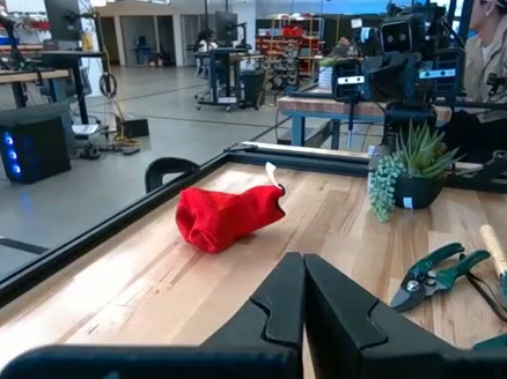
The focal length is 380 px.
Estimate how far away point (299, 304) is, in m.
0.073
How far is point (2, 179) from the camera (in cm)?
365.2
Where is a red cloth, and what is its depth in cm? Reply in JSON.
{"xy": [219, 217], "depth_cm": 48.3}
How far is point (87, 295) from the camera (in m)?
0.413
